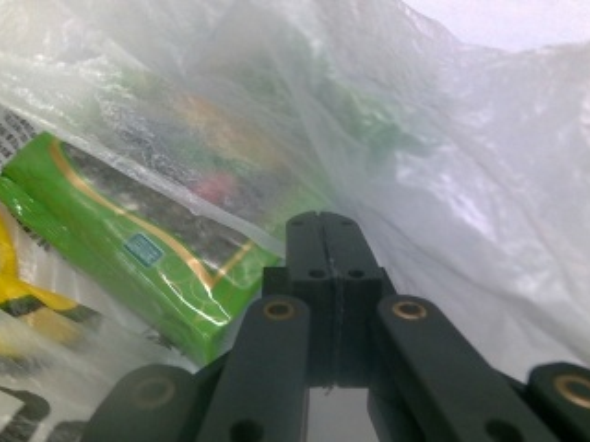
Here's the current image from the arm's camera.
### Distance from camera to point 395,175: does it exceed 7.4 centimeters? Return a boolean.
true

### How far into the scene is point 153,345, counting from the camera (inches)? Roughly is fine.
approximately 4 inches

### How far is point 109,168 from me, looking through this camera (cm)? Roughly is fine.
approximately 14 centimeters

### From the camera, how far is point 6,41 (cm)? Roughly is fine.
approximately 19 centimeters

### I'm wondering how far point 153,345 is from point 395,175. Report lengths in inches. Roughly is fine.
approximately 4 inches

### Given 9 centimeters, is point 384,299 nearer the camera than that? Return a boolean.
true

